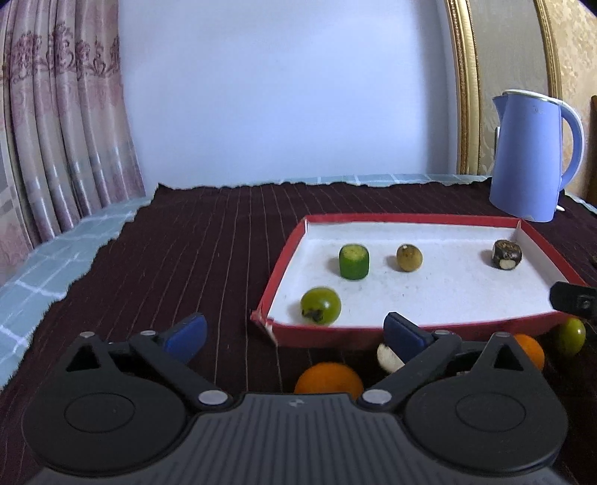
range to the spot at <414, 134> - 792 millimeters
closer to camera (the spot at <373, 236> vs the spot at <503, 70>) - The spot at <373, 236>
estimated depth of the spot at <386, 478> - 35 millimeters
